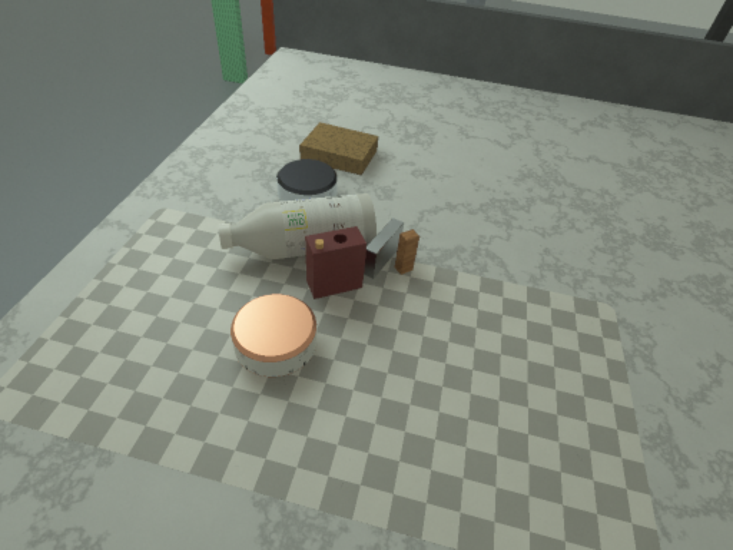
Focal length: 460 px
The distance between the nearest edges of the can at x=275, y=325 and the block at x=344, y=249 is 30 mm.
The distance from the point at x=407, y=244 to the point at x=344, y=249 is 82 mm.
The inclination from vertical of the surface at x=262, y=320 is 90°.
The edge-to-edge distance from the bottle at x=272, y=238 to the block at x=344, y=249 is 17 mm.
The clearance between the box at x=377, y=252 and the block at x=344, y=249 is 7 mm.
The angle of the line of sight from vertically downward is 44°.
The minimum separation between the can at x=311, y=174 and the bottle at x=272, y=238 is 36 mm.
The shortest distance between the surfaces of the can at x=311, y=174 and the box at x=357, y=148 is 35 mm.
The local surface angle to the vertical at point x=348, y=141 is 90°.
